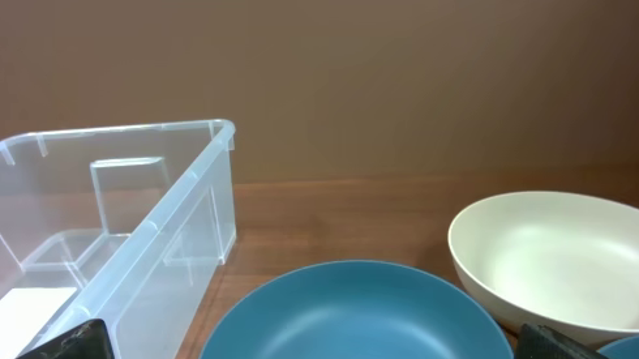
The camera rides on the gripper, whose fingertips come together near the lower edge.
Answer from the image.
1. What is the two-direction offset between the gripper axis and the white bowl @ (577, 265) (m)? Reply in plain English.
The alignment correction needed for the white bowl @ (577, 265) in the tool frame is 0.241 m to the right and 0.166 m down.
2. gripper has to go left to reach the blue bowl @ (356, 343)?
no
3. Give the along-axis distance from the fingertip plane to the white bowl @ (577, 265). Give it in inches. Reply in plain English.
Along where the gripper points, the separation between its tips and the white bowl @ (577, 265) is 10.5 in.
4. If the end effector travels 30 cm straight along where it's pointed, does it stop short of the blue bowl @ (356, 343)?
no
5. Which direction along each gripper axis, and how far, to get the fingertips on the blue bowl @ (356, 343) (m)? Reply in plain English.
The hand-frame displacement from the fingertips to the blue bowl @ (356, 343) is 0.024 m to the right, 0.183 m down and 0.183 m forward.
